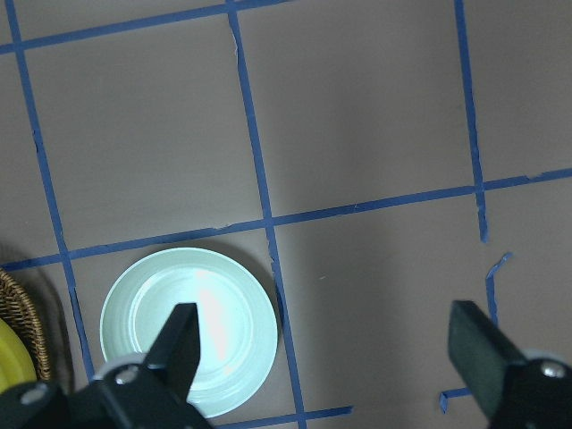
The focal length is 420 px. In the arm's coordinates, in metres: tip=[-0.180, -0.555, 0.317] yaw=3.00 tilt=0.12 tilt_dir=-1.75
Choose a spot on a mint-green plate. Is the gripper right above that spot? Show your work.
Mint-green plate: at (232, 326)
Going straight down, the gripper lands at: (308, 223)
Gap right in the picture ≈ -0.088 m
Gap up in the picture ≈ -0.119 m
Picture right, in the arm's axes = (cos(yaw), sin(yaw)) = (cos(3.00), sin(3.00)) = (-0.990, 0.141)
Picture up, in the arm's axes = (-sin(yaw), cos(yaw)) = (-0.141, -0.990)
Move = gap right * picture right + gap up * picture up = -0.088 * (-0.990, 0.141) + (-0.119) * (-0.141, -0.990) = (0.104, 0.105) m
Target = tip + move = (-0.180, -0.555) + (0.104, 0.105) = (-0.076, -0.450) m
Length of the move = sqrt(0.104^2 + 0.105^2) = 0.148 m
Lined up (within 0.02 m)? 0.148 >= 0.02, so no
